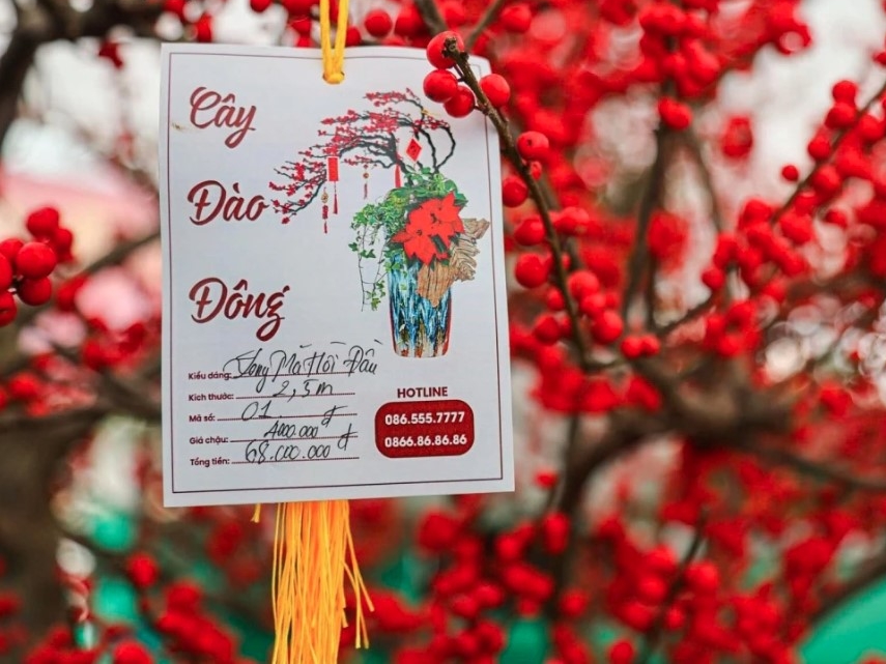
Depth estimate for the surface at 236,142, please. That's 0.422 metres.
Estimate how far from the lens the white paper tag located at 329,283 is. Roughly 0.419 metres from the viewpoint.
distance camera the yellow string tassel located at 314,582 Depth: 0.427 metres.
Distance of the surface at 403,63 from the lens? About 0.434 metres from the camera.
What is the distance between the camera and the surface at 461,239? The depth is 0.426 metres.
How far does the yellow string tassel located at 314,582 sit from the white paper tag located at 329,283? I get 0.084 metres.
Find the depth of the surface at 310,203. 0.421 metres or so.
